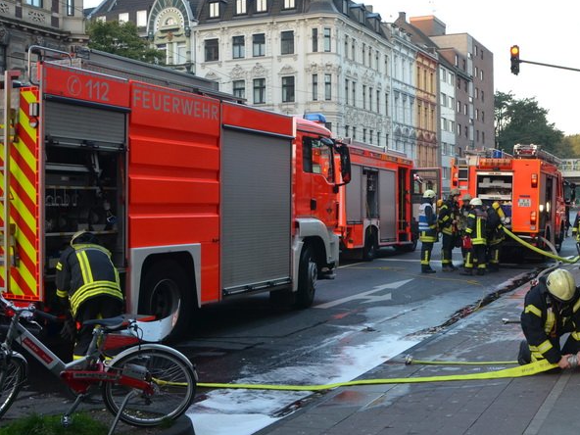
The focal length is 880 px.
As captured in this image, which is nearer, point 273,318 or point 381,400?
point 381,400

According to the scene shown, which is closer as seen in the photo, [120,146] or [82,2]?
[120,146]

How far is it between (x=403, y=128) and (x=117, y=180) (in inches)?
2564

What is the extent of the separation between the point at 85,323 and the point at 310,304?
23.7 ft

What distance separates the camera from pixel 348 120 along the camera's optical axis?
201 ft

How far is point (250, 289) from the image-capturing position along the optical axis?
11.1 meters

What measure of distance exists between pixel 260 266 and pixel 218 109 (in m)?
2.22

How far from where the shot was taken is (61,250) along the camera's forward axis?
8.21 metres

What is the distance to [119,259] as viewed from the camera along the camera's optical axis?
8.81 meters

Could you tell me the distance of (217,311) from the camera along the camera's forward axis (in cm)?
1305

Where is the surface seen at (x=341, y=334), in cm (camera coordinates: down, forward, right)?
(143, 1070, 63)

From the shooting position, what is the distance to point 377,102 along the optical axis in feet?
221

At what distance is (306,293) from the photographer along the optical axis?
12802 millimetres

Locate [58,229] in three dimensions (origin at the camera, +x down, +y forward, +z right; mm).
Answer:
(114, 8281, -2139)

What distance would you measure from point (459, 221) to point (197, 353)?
11.5 metres

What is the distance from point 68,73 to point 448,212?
502 inches

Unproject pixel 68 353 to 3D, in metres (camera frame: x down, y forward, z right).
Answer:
(1.14, 7.49, -1.86)

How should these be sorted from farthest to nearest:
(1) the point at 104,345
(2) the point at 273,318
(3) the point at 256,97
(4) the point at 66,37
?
(3) the point at 256,97
(4) the point at 66,37
(2) the point at 273,318
(1) the point at 104,345

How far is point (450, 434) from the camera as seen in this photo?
5.85m

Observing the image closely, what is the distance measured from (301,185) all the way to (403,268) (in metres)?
7.78

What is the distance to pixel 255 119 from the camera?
11.1 m

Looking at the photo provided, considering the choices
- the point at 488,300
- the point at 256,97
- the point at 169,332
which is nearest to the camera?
the point at 169,332

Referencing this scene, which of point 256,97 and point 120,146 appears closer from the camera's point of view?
point 120,146
